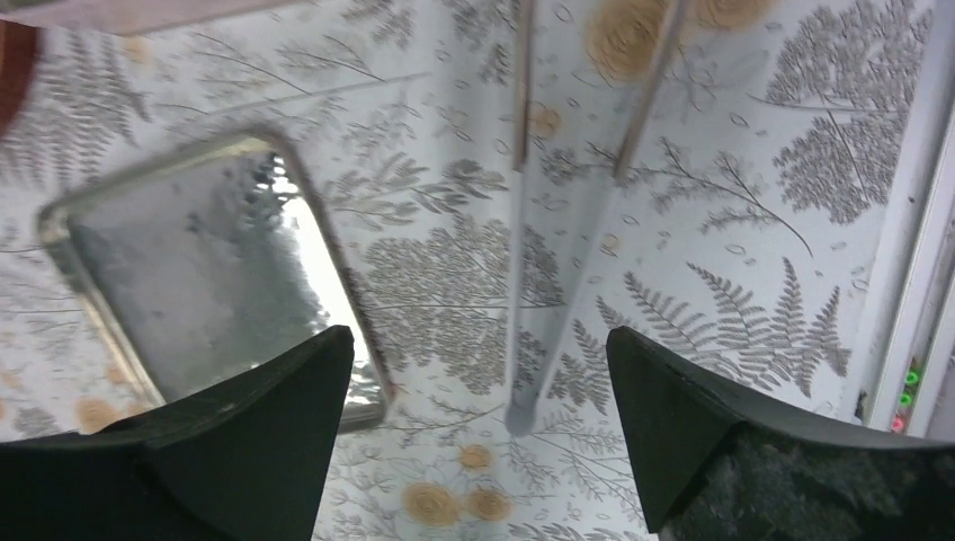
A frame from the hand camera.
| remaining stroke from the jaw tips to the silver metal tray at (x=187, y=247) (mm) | 115 |
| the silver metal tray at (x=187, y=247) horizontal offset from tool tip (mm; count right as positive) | -174 |
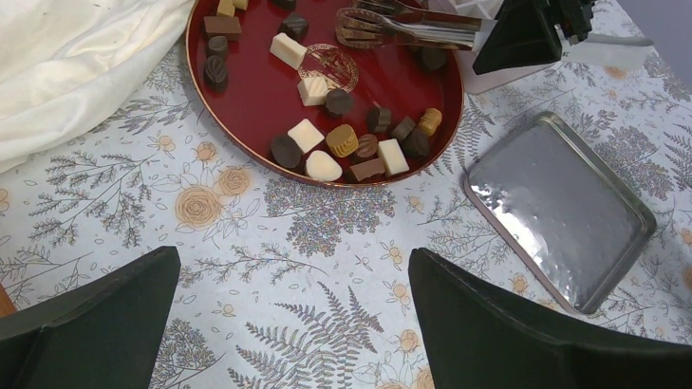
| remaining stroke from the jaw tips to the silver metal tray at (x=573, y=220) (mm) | 192 |
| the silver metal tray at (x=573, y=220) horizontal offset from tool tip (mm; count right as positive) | 306 |
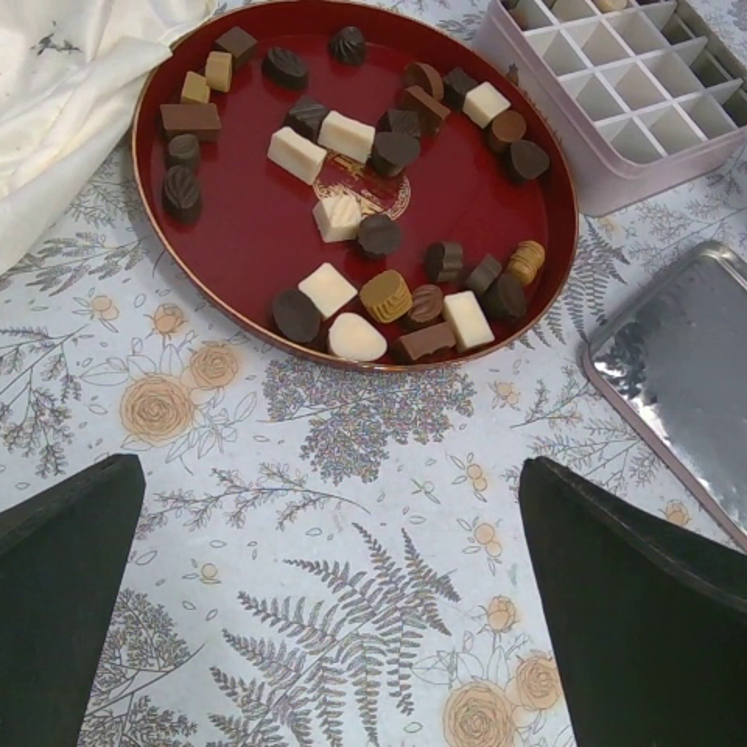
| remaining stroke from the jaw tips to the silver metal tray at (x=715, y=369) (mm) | 226 |
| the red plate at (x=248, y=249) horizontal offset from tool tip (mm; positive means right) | -56 |
